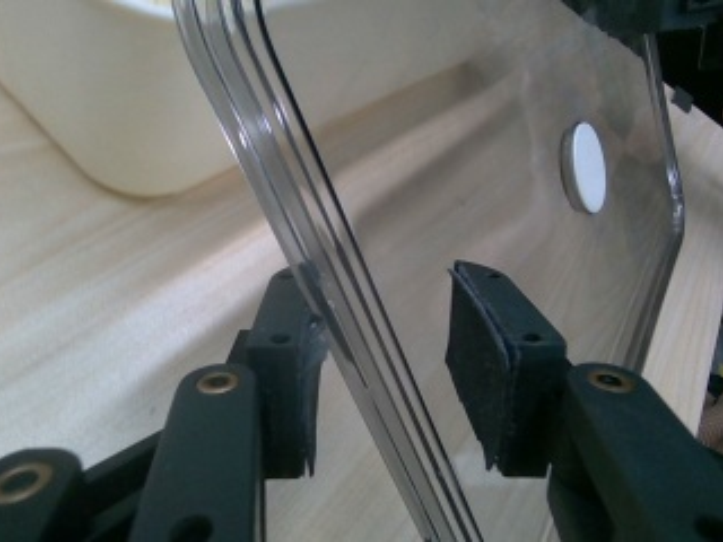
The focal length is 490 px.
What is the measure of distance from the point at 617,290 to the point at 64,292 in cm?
25.7

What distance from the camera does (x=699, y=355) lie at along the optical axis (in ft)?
0.86

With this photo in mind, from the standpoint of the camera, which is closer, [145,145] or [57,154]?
[145,145]

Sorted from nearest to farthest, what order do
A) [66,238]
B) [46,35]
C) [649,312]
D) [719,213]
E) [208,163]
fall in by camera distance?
[46,35] → [66,238] → [208,163] → [649,312] → [719,213]

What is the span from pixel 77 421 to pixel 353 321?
0.09 metres

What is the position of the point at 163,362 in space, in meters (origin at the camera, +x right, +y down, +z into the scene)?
(-0.060, 0.028, 0.146)

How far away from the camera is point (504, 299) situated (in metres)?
0.09

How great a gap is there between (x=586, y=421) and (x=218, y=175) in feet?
0.54

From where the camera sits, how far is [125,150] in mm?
150

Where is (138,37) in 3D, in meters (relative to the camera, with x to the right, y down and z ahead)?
(-0.054, -0.057, 0.116)

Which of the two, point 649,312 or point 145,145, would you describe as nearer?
point 145,145

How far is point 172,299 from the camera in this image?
159 mm

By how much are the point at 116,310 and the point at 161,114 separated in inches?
2.42

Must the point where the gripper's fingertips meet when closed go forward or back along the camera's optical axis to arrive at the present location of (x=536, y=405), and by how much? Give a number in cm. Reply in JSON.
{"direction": "back", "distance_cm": 3.8}

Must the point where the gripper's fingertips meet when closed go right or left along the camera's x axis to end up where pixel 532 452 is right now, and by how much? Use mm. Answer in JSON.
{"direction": "right", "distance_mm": 23}

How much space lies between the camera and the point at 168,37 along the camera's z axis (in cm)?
11.8

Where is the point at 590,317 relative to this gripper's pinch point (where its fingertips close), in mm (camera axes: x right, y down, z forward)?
(106, 15, 127)

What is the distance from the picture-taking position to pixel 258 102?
76 mm

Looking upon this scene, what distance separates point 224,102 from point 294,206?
20 millimetres

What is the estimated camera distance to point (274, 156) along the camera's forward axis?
0.257ft

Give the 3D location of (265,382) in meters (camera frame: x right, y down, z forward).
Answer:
(-0.015, 0.017, 0.074)

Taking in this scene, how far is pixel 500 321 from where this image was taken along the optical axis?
0.263ft

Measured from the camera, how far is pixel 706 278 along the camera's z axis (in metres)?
0.31

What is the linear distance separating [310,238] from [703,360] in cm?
26.3

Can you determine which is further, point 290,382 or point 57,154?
point 57,154

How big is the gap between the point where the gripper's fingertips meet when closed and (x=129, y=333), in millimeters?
83

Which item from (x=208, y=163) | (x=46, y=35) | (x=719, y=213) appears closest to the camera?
(x=46, y=35)
